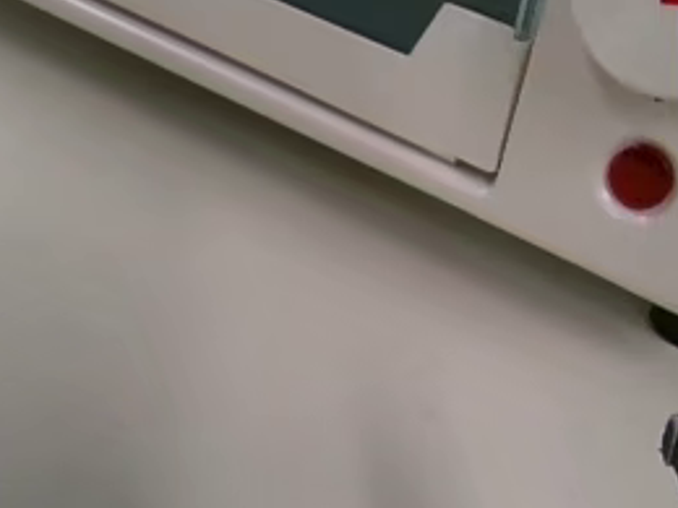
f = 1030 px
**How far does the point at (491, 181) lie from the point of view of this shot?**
8.8 inches

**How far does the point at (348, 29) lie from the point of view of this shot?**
9.0 inches

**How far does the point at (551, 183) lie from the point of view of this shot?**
8.4 inches

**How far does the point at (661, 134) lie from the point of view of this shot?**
7.8 inches

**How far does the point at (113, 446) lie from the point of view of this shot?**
7.4 inches

